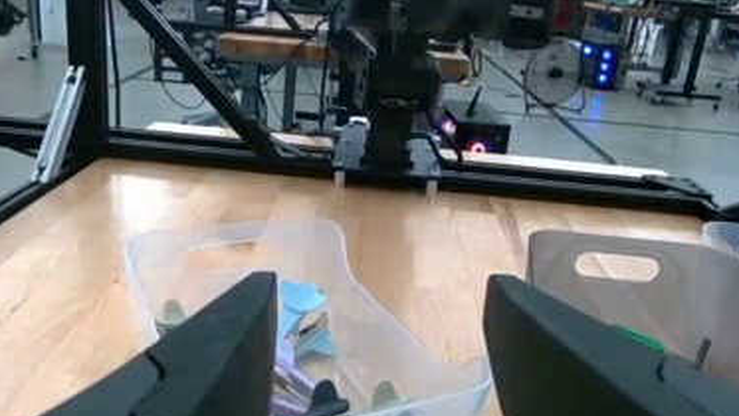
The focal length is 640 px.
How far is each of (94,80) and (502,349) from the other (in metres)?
0.751

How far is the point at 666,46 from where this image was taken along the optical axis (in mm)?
4855

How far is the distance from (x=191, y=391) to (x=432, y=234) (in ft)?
1.891

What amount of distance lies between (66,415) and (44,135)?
0.723 m

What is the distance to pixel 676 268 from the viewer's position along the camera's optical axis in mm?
452

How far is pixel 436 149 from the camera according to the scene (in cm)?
80.3

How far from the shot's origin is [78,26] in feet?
2.355

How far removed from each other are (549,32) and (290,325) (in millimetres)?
328

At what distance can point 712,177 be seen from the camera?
328.9 centimetres

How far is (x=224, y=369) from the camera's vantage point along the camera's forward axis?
72 mm

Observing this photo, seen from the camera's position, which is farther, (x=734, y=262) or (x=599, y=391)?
(x=734, y=262)

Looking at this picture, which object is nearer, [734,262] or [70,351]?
[70,351]

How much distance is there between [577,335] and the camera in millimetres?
82

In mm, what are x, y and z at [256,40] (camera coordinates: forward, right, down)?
(1786, -320, -471)

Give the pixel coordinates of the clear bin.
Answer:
(193, 266)

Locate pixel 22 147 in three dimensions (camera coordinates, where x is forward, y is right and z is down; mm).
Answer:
(753, -422, -73)

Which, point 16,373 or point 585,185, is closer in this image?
point 16,373

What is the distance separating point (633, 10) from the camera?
15.335ft
